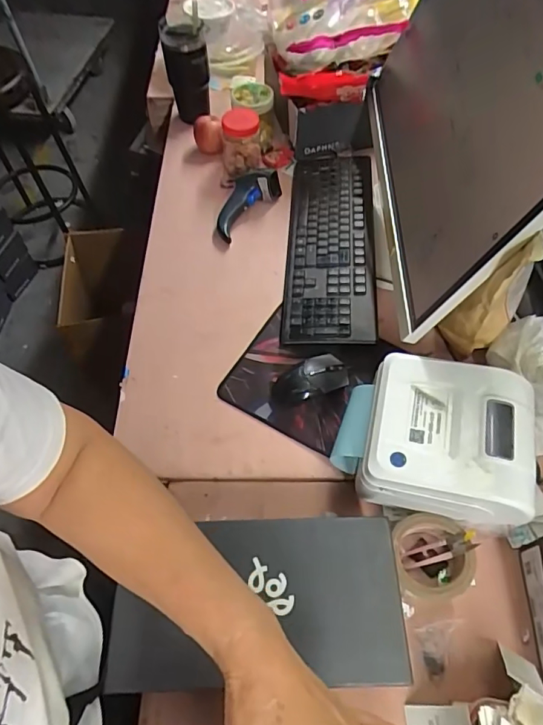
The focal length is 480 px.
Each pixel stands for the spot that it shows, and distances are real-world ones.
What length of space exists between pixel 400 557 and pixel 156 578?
355 millimetres

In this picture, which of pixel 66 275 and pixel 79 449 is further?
pixel 66 275

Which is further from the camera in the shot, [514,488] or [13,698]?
[514,488]

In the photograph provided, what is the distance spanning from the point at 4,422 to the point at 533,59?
0.970 meters

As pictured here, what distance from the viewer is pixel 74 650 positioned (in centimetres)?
41.3

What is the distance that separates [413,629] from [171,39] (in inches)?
39.48

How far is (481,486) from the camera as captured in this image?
1.700 ft

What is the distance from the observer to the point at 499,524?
0.568m

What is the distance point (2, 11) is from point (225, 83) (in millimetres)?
1080

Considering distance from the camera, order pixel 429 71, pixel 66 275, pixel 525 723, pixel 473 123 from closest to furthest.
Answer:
pixel 525 723 < pixel 429 71 < pixel 473 123 < pixel 66 275

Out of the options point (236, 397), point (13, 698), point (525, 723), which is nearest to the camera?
point (13, 698)

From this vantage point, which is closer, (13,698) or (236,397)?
(13,698)

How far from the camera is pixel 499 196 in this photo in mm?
1147

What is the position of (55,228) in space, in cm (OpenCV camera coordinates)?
(-75.6, -47.0, 169.3)

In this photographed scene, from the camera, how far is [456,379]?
58.5 cm

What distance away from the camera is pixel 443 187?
1.156 metres

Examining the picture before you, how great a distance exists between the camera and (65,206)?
1.761m

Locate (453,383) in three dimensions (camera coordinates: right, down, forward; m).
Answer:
(0.219, 0.025, 0.582)

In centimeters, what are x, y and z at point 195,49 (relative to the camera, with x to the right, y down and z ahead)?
(-13.7, -56.6, 87.3)

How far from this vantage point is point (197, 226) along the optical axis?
87.9cm

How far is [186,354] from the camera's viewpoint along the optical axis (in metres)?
0.750

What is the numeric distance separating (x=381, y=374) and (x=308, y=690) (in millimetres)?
389

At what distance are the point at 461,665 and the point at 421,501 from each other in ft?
0.598
